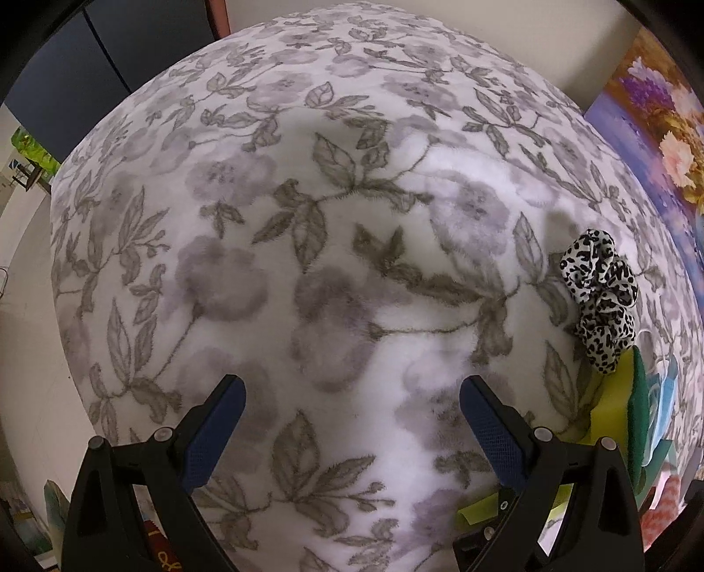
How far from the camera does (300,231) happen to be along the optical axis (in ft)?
0.504

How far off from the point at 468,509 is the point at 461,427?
55 millimetres

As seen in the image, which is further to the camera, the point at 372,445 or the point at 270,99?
the point at 270,99

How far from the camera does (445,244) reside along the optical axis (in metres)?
0.153

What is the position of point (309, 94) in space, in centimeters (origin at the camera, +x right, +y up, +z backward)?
(-3.7, 18.7, -18.8)

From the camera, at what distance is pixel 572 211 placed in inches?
6.05

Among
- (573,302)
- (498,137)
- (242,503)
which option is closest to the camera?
(242,503)

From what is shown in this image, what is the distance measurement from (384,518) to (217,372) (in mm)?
127

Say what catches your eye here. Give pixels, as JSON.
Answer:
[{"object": "painting", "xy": [660, 131]}, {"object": "scrunchie", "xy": [600, 299]}]

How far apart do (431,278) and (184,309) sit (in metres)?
0.148

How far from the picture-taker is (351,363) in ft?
0.450

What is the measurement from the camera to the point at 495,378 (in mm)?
135

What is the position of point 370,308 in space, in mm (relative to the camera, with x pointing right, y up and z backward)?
(11, -3, -144)

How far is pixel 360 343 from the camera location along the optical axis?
140mm

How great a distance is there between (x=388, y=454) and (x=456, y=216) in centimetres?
14.7

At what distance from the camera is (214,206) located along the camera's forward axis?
158 mm

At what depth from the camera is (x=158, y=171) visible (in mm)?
169

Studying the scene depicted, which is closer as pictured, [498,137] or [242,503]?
[242,503]
